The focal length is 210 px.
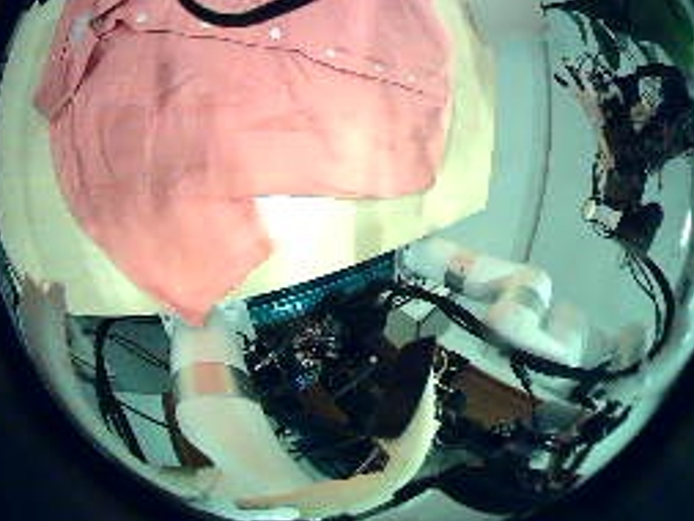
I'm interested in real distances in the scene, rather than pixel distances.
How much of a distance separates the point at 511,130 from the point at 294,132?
110.6 centimetres

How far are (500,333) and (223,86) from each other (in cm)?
49.5

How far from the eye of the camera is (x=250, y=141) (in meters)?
0.184

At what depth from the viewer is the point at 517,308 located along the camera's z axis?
0.279 metres

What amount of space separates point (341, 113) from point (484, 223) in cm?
114.7

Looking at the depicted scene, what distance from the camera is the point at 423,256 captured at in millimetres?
448

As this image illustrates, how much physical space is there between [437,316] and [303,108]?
51.27 inches

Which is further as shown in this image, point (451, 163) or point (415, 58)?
point (451, 163)

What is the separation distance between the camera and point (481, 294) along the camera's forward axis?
35.5cm

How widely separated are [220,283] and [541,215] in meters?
1.247

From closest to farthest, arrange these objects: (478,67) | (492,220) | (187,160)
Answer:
(187,160) < (478,67) < (492,220)

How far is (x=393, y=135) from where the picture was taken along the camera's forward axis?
279mm

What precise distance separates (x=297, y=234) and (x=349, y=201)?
87mm

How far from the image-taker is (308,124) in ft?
0.674

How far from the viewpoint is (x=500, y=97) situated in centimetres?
64.2

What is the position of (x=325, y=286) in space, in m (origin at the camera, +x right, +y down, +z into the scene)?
(-0.041, 0.050, 0.407)

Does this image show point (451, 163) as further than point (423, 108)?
Yes

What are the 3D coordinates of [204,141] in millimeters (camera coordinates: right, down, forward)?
(-148, -104, 160)

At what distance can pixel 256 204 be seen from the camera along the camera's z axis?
0.735 feet

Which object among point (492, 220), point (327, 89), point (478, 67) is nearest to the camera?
point (327, 89)

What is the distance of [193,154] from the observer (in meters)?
0.161

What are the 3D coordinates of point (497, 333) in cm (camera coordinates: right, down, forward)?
(23.1, 13.8, 29.6)
